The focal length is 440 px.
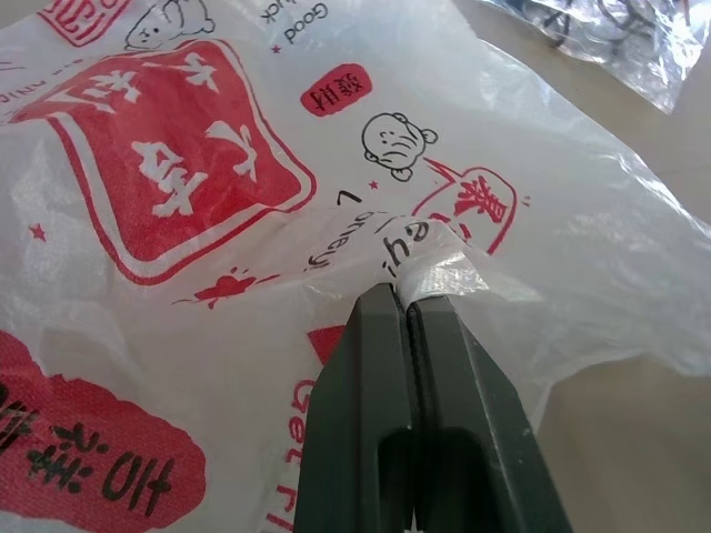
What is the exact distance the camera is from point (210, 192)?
15.2 cm

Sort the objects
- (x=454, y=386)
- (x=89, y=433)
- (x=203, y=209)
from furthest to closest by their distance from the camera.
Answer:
(x=203, y=209) > (x=89, y=433) > (x=454, y=386)

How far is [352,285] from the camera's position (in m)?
0.10

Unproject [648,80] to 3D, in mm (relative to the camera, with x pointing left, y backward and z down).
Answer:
(-278, -408, -176)

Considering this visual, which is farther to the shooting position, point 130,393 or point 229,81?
point 229,81

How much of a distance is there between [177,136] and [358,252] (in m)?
0.09

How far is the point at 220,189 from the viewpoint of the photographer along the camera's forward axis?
0.15m

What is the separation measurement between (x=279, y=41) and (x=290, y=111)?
38mm

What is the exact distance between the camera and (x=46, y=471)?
3.97 inches

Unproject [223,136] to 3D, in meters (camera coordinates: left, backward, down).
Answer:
(0.049, -0.163, -0.049)

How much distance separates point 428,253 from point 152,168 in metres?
0.10

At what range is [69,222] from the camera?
0.434ft

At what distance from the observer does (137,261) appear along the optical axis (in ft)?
0.45

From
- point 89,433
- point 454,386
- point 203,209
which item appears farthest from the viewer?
point 203,209

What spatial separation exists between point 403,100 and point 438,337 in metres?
0.14

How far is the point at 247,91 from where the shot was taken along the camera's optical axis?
178mm

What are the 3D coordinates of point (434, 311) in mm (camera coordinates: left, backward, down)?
(-15, -80, 8)

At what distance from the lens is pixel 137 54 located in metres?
0.17

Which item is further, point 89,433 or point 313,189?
point 313,189

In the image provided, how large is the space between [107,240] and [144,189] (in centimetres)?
2.0

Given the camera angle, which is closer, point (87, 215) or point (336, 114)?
point (87, 215)

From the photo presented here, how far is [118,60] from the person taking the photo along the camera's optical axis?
0.552 ft

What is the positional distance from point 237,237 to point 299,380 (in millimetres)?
63
